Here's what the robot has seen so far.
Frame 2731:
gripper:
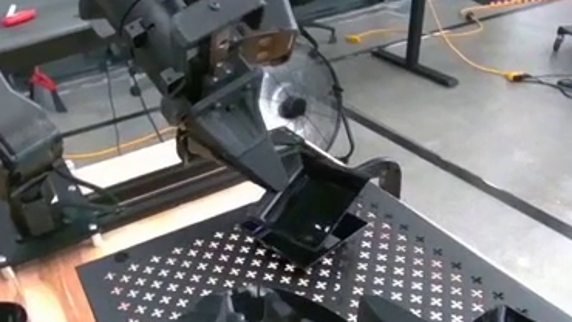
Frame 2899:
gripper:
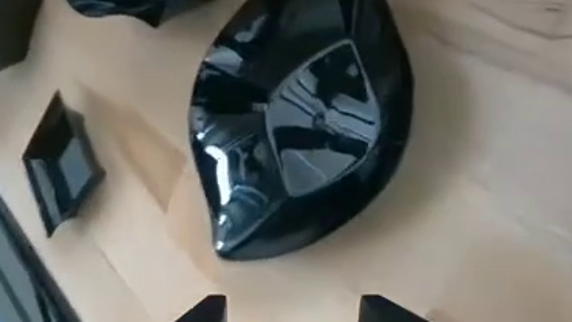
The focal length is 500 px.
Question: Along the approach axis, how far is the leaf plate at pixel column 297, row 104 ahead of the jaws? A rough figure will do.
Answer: 5 centimetres.

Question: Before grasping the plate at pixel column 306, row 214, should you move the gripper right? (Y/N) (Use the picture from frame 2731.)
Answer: Y.

